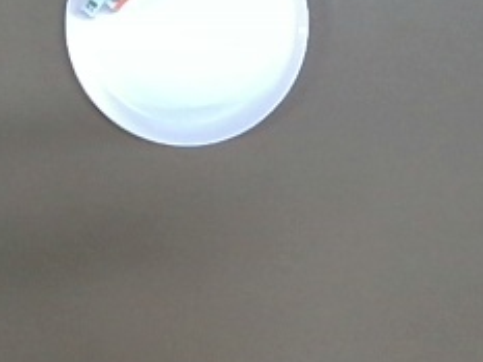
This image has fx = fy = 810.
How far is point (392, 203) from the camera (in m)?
0.642
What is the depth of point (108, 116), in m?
0.638
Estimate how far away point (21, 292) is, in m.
0.662
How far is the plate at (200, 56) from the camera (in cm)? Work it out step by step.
Physical size ≈ 18.5 cm
Edges: (65, 24), (307, 24)
Size in the image = 307 - 65 = 242 px
Depth = focal length * physical size / size in the image = 810 * 18.5 / 242 = 61.9 cm
